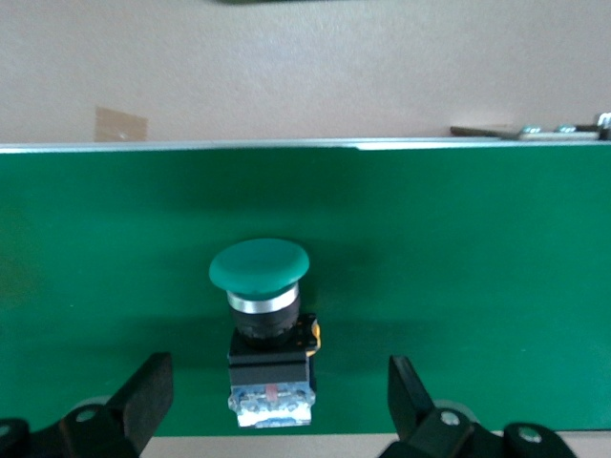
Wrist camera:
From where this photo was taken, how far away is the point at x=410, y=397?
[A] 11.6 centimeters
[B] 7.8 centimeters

[A] 11.6 centimeters

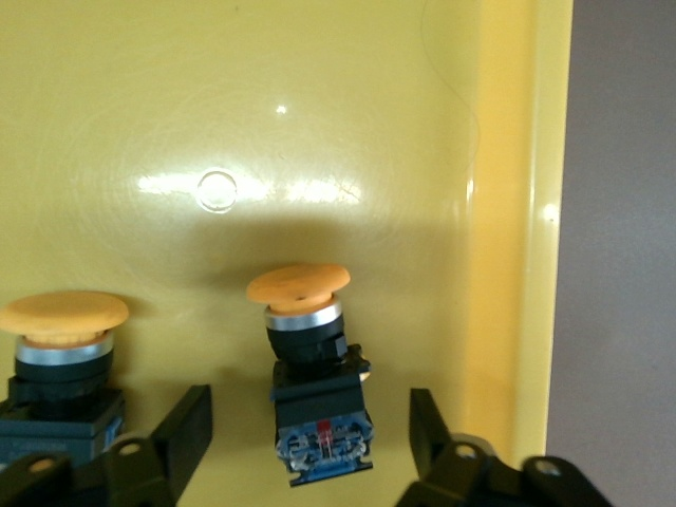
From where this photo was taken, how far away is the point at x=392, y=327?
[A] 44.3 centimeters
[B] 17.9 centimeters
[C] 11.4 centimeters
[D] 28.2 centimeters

[B] 17.9 centimeters

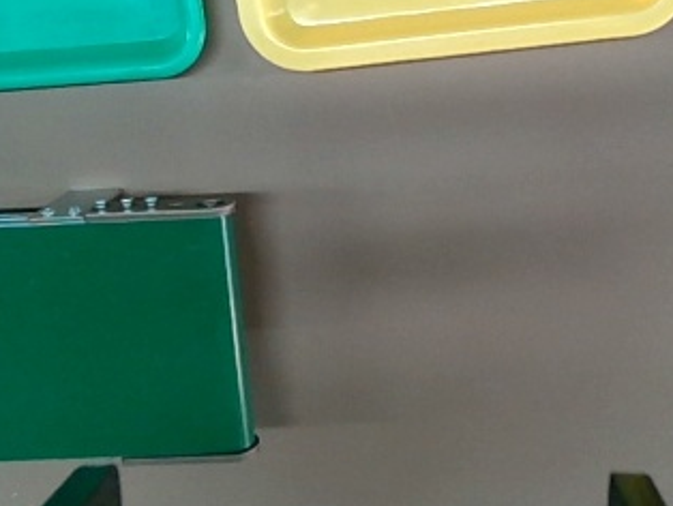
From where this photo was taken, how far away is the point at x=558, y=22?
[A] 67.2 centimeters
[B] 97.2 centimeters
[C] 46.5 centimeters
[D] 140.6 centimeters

[C] 46.5 centimeters

